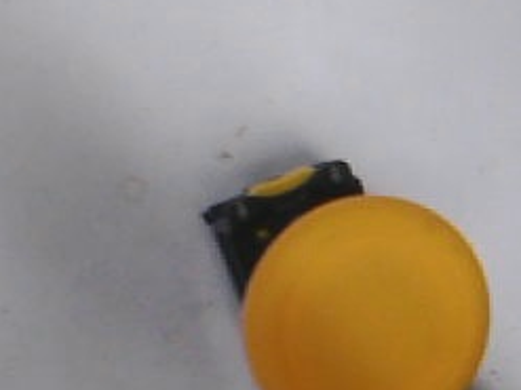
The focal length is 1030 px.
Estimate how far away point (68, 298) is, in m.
0.221
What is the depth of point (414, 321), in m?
0.158
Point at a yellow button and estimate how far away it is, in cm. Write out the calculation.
Pixel: (365, 319)
Endpoints: (243, 320), (488, 320)
Size in pixels = 488 - 243 = 245 px
Physical size ~ 3.8 cm
Distance = focal length * physical size / size in pixels = 1030 * 3.8 / 245 = 16.0 cm
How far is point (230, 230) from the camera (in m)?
0.186
